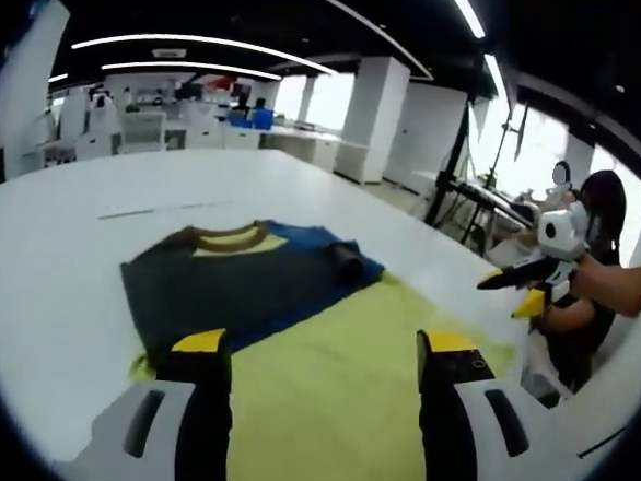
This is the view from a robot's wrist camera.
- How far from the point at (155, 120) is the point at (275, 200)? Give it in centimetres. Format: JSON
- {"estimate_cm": 187.3}
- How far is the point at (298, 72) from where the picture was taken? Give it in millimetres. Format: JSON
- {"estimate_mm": 5289}
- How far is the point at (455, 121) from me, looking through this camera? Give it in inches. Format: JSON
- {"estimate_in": 139.1}
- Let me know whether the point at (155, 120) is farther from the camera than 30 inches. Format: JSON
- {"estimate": true}
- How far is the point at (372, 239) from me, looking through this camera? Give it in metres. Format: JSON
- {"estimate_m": 0.429}
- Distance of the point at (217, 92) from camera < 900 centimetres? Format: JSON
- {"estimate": true}
